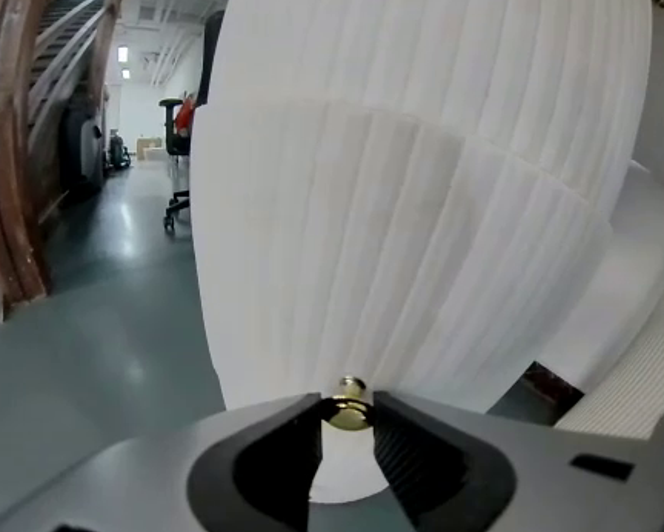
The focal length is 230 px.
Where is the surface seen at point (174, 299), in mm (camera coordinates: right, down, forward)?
(-495, 97, 649)

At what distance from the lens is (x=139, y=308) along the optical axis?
1.886 feet

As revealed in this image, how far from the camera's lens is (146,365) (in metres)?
0.430

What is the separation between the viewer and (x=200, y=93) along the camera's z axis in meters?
0.859

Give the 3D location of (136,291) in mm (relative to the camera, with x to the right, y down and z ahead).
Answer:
(-640, 72, 632)

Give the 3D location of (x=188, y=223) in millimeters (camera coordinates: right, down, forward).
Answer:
(-801, -245, 1187)

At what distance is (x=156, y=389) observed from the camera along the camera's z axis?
0.387m

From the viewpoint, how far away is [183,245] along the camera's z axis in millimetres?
963

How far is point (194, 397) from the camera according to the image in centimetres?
40.0

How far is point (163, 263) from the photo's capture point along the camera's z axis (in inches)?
31.72

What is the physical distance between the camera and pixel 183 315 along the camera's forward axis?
23.58 inches

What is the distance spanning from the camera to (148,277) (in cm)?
70.7

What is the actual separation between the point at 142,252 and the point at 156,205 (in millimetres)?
789
